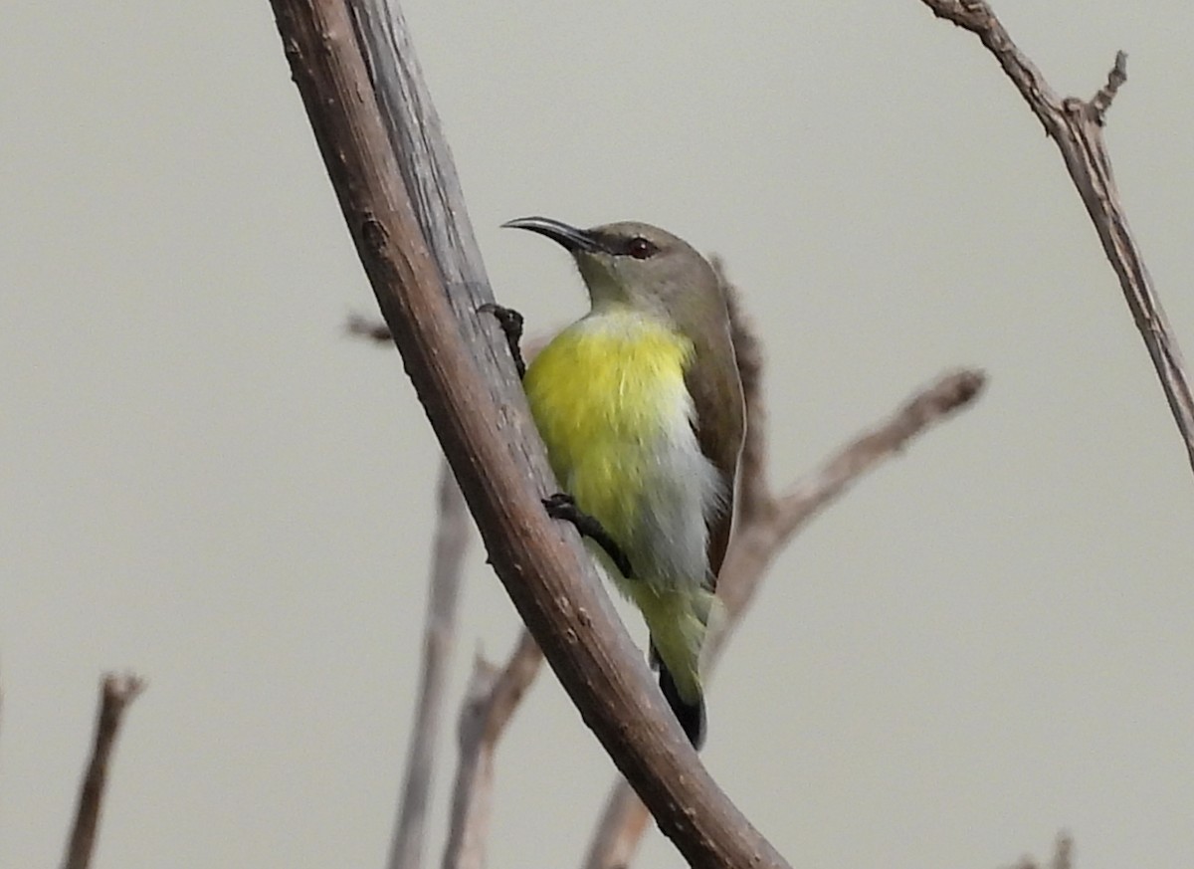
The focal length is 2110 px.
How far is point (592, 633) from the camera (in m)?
0.220
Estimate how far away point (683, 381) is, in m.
0.318
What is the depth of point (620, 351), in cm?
31.8
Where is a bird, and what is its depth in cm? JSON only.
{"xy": [646, 432], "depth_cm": 31.0}
